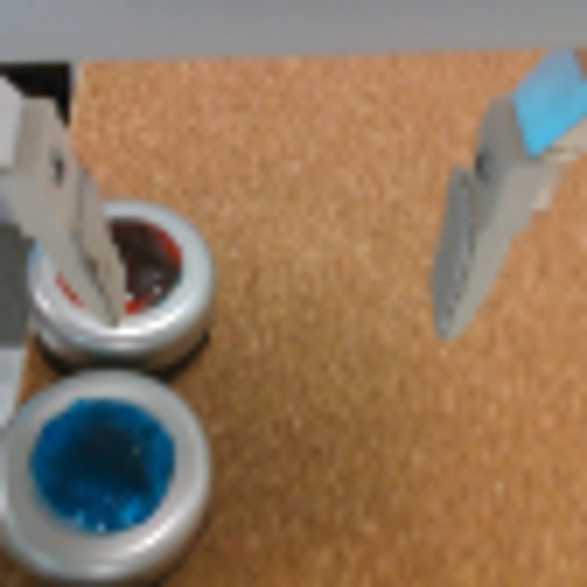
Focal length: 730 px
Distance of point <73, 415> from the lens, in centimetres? approximately 23.2 cm
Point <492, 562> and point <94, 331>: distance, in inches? approximately 6.6 in
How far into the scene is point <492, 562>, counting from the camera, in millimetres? approximately 273 mm
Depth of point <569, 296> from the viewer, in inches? approximately 13.5 in
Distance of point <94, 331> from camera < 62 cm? yes
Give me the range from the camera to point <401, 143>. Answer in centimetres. approximately 37.7 cm
